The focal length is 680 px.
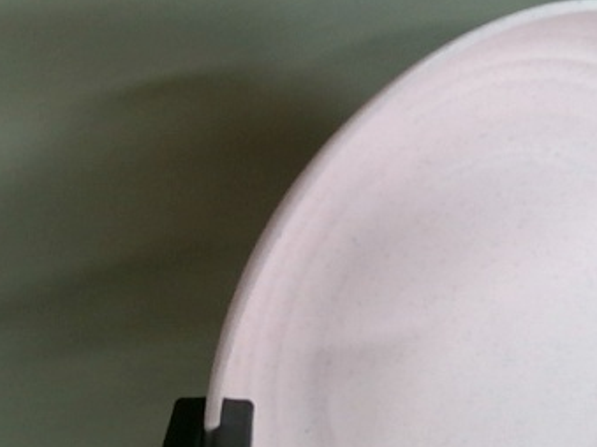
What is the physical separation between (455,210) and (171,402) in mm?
129

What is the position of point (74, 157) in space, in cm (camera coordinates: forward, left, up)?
(21.0, 7.1, 2.1)

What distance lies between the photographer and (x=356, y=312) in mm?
171

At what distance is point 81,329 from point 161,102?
0.262 feet

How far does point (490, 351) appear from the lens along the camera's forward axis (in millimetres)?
191

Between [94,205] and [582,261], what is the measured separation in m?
0.147

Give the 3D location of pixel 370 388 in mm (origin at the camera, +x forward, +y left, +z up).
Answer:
(179, -18, -42)

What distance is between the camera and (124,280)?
226mm

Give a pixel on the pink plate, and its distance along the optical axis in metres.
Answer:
(548, 308), 0.194 metres

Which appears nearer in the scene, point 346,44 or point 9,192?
point 9,192

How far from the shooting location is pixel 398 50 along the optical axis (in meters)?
0.252

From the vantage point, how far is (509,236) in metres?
0.182

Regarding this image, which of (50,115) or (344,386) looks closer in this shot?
(344,386)

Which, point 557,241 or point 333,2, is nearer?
point 557,241

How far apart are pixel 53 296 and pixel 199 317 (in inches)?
2.02

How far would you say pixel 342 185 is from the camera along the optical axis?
0.510 ft

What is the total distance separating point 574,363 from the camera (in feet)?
0.665

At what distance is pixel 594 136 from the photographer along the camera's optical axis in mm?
178
